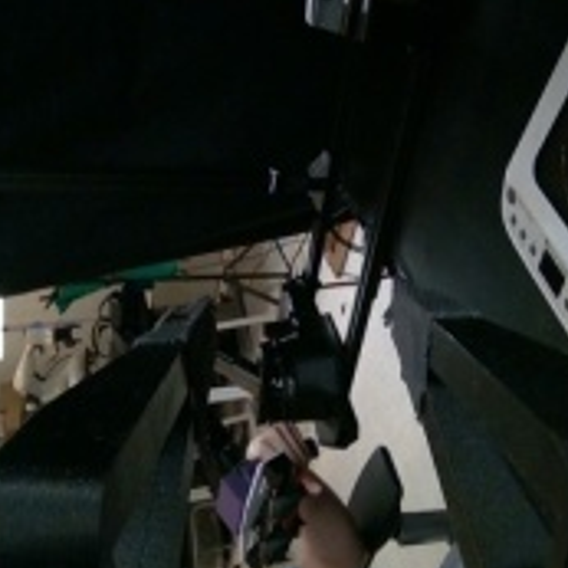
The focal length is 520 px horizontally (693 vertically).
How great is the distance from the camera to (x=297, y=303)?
2.919 ft

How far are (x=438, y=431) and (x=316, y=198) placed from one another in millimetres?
760

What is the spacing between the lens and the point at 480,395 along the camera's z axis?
0.318 feet

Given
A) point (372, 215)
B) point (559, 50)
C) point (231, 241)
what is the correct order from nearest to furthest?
point (559, 50)
point (372, 215)
point (231, 241)

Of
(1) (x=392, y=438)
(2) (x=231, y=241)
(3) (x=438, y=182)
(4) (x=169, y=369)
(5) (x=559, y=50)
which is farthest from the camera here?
(1) (x=392, y=438)

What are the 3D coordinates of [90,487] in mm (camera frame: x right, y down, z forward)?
(-27, 21, 72)

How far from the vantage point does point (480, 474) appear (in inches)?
4.48

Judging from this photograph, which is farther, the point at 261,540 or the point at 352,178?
the point at 352,178

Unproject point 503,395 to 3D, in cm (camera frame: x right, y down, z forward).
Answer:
(3.7, 1.4, 8.9)

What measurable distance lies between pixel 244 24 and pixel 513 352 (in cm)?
71.6

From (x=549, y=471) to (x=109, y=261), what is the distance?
0.81 m

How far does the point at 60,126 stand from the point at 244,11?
288mm

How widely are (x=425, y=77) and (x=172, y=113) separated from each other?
0.37m

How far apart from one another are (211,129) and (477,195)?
419 millimetres

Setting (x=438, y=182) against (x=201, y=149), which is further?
(x=201, y=149)

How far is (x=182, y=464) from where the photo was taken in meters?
0.12

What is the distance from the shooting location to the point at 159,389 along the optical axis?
96mm

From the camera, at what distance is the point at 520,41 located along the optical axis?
1.547 ft

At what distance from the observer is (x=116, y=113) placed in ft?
2.42

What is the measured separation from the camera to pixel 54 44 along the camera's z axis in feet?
2.18

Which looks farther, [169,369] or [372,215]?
[372,215]

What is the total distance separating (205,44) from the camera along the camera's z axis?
74.0cm

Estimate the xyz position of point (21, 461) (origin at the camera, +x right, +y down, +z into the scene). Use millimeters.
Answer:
(-38, 19, 76)
